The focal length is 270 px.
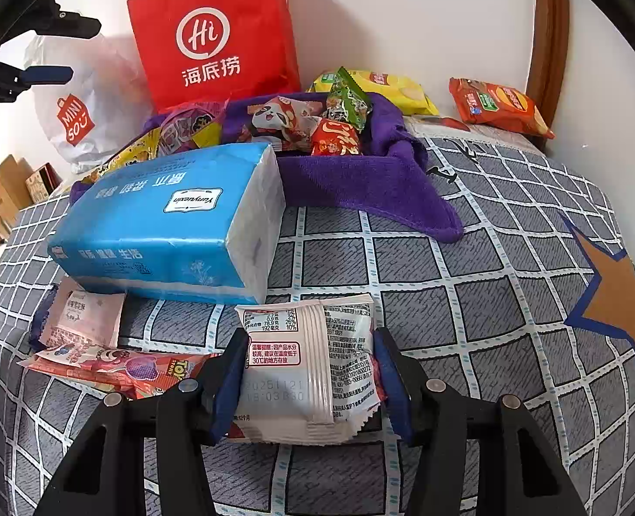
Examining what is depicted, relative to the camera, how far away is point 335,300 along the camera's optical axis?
0.409 feet

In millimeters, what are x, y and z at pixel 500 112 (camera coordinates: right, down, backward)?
(287, -231, -301)

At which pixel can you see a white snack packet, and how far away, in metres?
(307, 361), 0.095 metres

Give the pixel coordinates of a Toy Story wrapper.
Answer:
(120, 368)

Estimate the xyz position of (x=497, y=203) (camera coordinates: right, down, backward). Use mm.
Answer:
(145, -45, -178)

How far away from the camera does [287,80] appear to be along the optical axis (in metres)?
0.31

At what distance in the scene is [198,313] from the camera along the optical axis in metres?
0.14

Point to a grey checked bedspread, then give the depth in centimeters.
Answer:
[459, 274], 13.9 centimeters

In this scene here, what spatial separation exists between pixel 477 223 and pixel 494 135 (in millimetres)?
259

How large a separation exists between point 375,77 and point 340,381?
407 millimetres

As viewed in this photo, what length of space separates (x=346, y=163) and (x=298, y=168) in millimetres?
31

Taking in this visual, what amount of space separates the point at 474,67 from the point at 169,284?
54.9cm

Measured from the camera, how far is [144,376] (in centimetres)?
8.9

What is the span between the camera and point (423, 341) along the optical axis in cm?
11.7

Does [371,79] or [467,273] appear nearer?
[467,273]

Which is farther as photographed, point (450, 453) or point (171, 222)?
point (171, 222)

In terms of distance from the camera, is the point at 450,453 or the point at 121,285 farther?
the point at 121,285

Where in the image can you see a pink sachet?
(81, 318)

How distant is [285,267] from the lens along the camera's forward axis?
0.510 ft

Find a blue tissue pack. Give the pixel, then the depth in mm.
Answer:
[168, 226], 102 mm

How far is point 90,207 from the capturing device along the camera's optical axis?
12.2 cm

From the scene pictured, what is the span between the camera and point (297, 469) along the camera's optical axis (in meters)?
0.08
